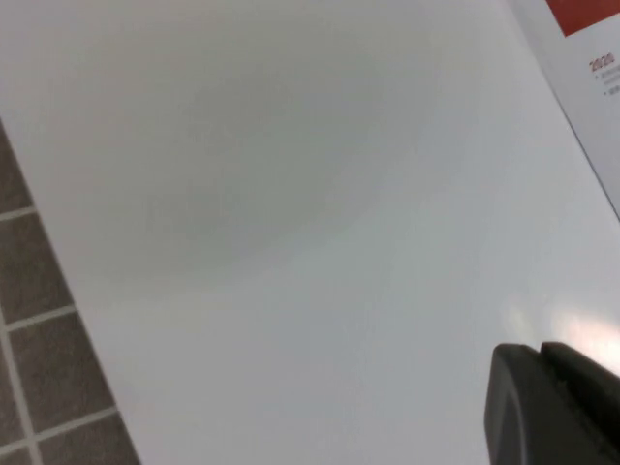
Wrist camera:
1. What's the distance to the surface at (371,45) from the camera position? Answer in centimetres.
26.5
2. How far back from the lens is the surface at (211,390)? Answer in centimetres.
21.9
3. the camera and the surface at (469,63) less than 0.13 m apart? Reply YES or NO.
NO
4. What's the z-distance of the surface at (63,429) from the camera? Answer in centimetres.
20.6
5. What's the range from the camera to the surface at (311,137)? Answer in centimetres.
25.0
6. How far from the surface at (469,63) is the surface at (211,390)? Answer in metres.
0.187
